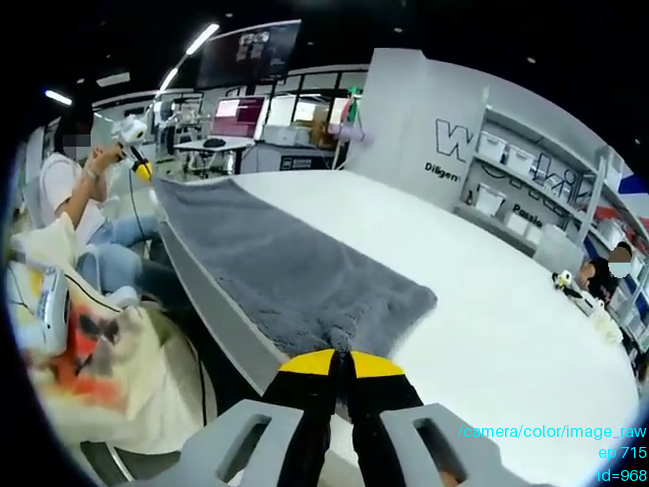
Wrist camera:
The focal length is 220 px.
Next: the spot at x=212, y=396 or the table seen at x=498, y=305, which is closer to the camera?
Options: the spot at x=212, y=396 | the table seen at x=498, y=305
the spot at x=212, y=396
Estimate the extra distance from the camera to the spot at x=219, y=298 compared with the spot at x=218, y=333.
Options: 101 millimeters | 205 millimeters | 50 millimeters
50 millimeters
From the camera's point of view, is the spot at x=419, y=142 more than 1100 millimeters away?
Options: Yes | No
Yes
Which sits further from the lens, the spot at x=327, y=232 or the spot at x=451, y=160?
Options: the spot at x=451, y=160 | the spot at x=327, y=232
the spot at x=451, y=160
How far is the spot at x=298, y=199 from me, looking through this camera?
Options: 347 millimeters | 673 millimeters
673 millimeters
